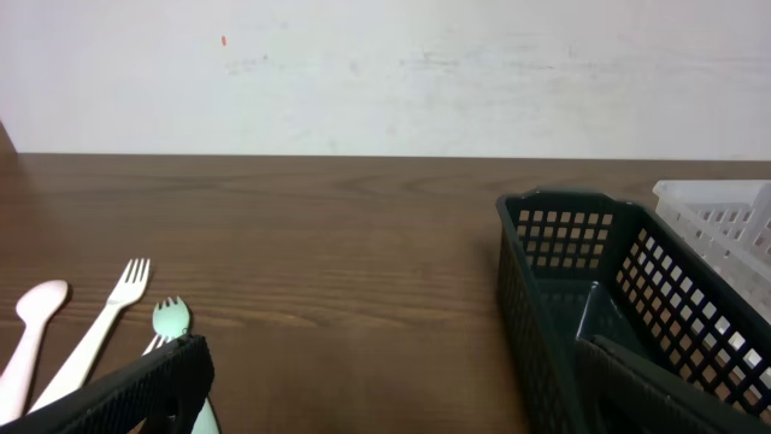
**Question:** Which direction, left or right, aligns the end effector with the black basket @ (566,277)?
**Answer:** Right.

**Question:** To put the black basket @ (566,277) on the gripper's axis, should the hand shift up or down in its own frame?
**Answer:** It's down in the gripper's frame.

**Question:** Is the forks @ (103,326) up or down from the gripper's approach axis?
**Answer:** Shift down.

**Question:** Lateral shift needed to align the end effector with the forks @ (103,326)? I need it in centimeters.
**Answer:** From here, 23.0 centimeters to the left.

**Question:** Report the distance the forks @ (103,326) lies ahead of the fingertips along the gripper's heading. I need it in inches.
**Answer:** That'd be 6.7 inches.

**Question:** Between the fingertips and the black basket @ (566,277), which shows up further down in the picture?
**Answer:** The fingertips are further down in the picture.

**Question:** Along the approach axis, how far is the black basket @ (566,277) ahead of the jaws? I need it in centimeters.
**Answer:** Looks like 23.7 centimeters.

